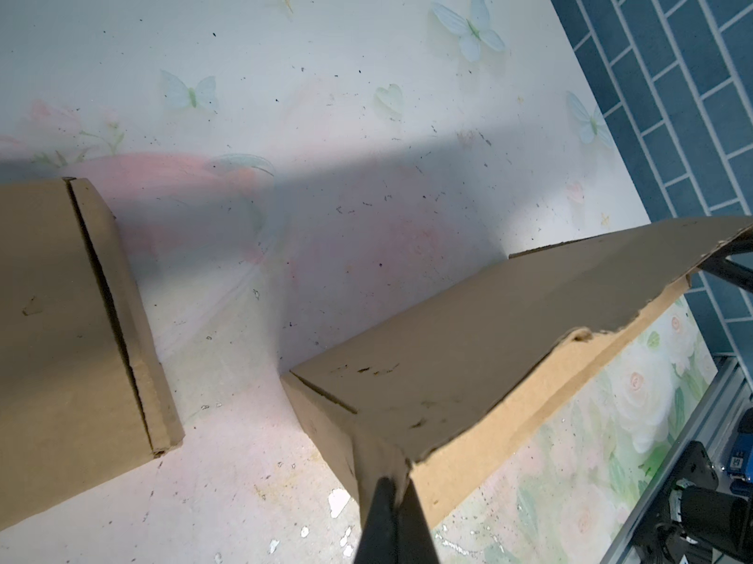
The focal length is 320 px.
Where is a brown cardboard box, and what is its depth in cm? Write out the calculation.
Position in the image: (63, 408)
Edge pixels: (68, 179), (68, 497)
Apparent size = 497 - 179 = 318 px
Physical size ~ 16.6 cm
Depth = focal length * physical size / apparent size = 320 * 16.6 / 318 = 16.7 cm
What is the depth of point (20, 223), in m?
0.173
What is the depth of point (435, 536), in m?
0.293
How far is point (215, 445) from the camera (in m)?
0.237
